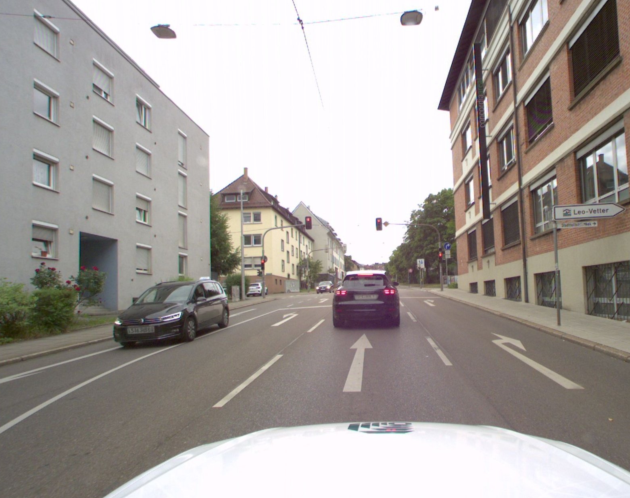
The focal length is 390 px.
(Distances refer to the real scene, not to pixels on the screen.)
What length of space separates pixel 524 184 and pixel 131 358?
15.4 meters

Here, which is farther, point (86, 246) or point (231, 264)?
point (231, 264)

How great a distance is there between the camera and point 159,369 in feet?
24.2

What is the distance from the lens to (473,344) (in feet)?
25.7

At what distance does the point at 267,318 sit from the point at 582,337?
1110 centimetres

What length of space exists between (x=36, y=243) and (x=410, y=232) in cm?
5428

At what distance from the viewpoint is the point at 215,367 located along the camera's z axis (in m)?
6.97

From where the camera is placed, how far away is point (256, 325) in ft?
44.1

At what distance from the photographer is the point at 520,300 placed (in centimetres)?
1658

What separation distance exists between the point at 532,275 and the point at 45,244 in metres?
19.9

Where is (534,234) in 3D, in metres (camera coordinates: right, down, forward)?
(9.29, -0.63, 15.23)

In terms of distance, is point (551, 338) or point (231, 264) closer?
point (551, 338)

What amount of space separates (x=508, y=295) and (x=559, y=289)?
5.89m

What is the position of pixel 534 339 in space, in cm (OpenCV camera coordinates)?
(512, 205, 825)

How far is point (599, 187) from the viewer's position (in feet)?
39.5

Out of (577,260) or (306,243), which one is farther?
(306,243)

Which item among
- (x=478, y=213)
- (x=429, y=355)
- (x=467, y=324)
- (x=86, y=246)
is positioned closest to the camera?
(x=429, y=355)

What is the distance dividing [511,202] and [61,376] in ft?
58.8

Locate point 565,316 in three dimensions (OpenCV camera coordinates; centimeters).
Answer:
(760, 199, 1068)

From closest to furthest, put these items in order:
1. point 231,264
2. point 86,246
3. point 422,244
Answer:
point 86,246, point 231,264, point 422,244

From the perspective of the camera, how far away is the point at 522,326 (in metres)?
10.2

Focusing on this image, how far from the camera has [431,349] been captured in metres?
7.41

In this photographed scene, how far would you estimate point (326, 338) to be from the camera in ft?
31.1
